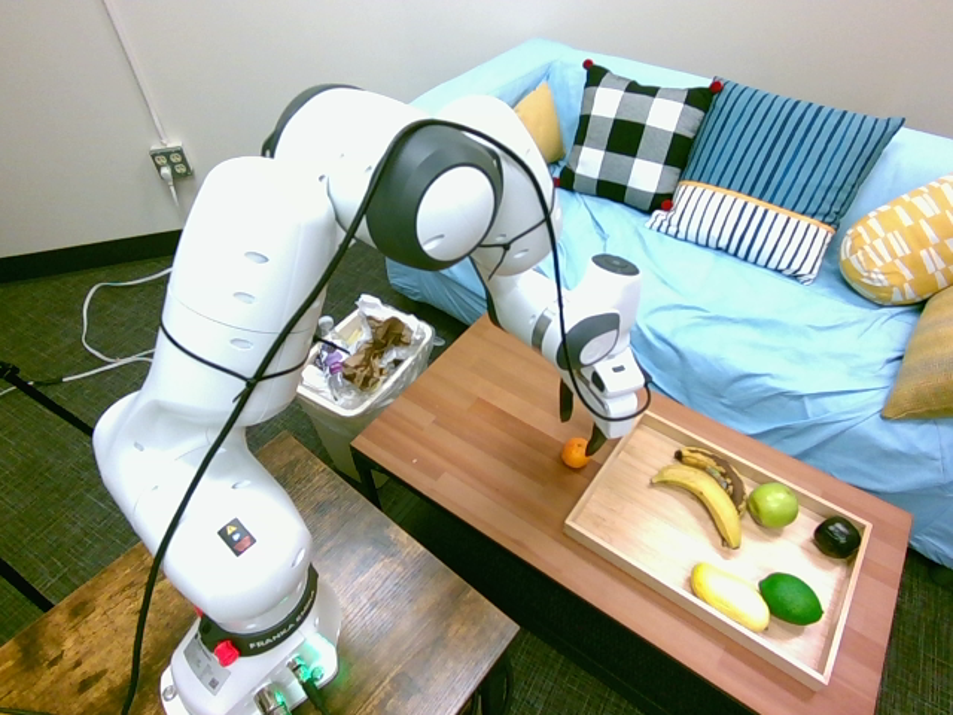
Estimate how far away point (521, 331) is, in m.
0.83
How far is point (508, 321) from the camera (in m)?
0.85
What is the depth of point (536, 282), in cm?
84.2
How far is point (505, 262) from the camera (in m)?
0.61
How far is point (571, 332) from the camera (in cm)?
78.0
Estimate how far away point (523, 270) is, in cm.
61.8
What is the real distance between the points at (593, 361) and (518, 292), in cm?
13.9
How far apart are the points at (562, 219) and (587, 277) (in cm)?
22.1
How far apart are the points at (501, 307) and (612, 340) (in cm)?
16.0
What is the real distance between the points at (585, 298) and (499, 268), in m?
0.22
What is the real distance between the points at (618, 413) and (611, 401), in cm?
2.3
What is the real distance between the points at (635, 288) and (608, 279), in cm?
4.5
